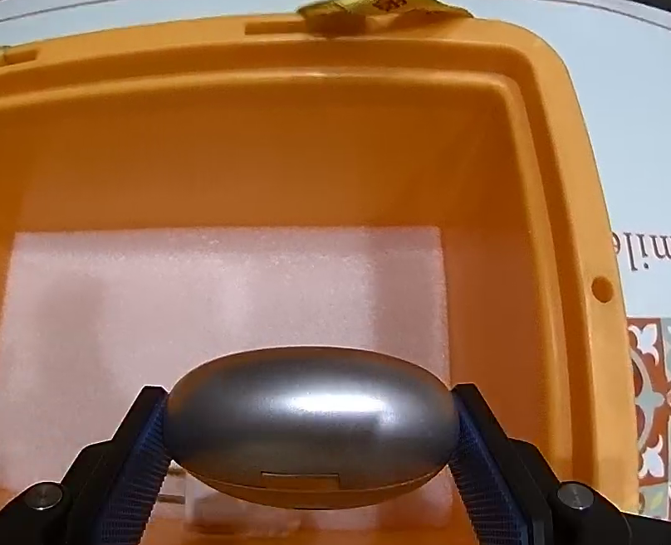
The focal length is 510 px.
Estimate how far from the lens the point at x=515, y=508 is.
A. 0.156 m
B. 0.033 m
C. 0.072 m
C

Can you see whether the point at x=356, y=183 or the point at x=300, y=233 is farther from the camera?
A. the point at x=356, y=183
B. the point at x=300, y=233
B

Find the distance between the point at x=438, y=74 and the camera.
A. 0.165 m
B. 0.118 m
A

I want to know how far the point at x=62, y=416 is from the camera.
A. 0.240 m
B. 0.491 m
A

